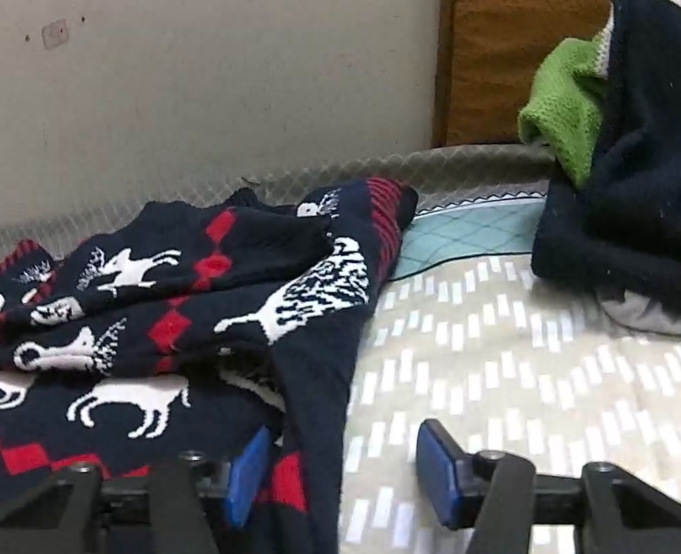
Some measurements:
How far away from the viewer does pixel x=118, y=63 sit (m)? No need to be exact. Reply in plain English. The estimated depth of pixel x=118, y=63 from the camera is 0.35 m.
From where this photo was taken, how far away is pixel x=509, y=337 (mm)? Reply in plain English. Pixel x=509, y=337 sits 186 mm from the camera.
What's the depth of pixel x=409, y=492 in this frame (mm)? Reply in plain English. The distance between the lens and pixel x=409, y=492 is 135 mm.
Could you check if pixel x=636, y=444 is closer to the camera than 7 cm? Nope.
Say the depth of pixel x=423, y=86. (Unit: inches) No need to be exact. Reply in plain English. Pixel x=423, y=86 sits 15 in from the camera.
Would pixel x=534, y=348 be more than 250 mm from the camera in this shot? Nope.
